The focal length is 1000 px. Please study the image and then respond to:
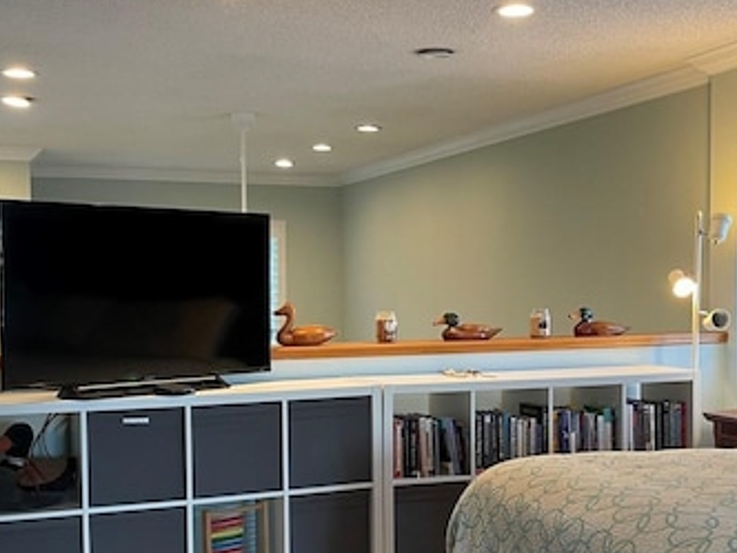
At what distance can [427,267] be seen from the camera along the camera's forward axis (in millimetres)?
7873

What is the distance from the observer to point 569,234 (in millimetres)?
5983

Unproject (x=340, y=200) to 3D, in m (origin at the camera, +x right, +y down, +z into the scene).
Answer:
(-0.26, -0.72, 9.72)

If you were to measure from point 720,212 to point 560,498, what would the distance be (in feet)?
9.04

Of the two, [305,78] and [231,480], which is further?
[305,78]

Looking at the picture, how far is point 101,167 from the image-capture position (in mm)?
8693

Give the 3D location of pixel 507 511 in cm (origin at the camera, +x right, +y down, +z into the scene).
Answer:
(36, 60, 253)

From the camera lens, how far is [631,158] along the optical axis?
17.8 feet

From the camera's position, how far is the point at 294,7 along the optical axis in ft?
12.7

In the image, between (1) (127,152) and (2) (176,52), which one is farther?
(1) (127,152)

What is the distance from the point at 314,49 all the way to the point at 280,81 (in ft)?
2.31

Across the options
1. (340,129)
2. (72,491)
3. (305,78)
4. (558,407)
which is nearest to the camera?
(72,491)

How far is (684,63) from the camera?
15.9 feet

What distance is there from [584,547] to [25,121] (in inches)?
206

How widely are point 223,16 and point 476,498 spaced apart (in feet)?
7.39

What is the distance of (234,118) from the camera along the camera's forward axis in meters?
6.35

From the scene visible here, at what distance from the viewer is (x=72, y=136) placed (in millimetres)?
7079

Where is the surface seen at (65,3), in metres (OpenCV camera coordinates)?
(-1.12, -1.01, 3.81)

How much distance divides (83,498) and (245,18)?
194 cm

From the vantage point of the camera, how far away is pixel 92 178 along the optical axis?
29.0 feet

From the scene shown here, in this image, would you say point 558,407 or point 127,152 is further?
point 127,152

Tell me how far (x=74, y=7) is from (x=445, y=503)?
7.89 feet

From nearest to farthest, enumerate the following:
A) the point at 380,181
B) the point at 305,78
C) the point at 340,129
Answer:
1. the point at 305,78
2. the point at 340,129
3. the point at 380,181
